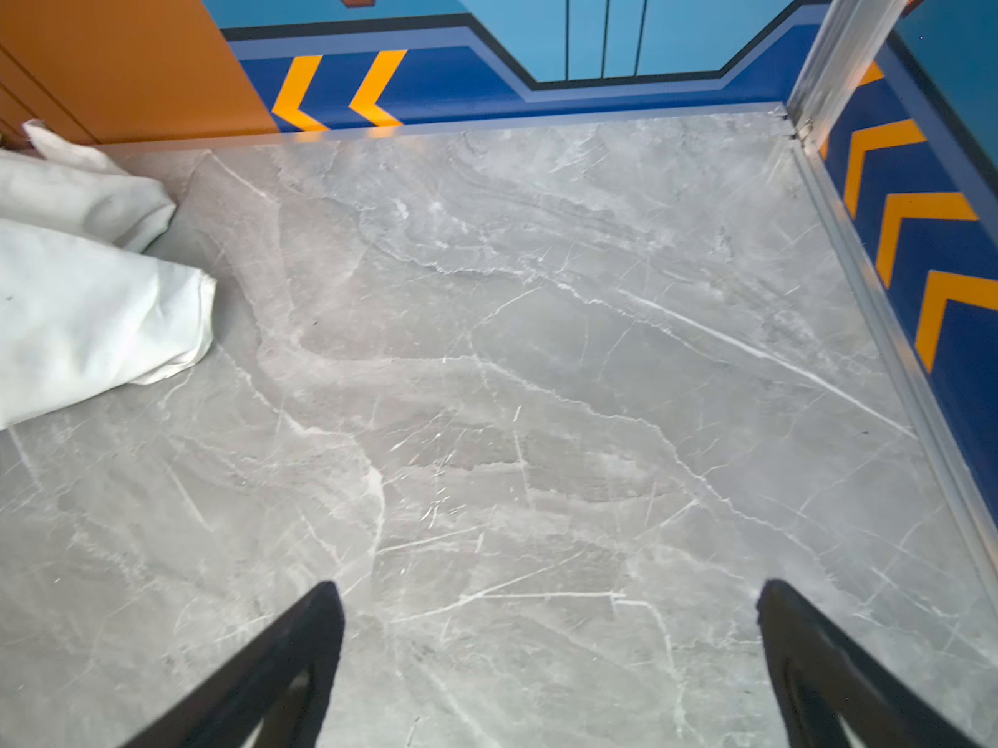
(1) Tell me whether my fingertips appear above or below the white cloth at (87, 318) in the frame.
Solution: The fingertips appear below the white cloth at (87, 318) in the frame.
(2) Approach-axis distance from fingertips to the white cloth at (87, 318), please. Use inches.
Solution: 8.2 inches.
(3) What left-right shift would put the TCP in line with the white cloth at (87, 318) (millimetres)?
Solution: Best guess: 312 millimetres left.
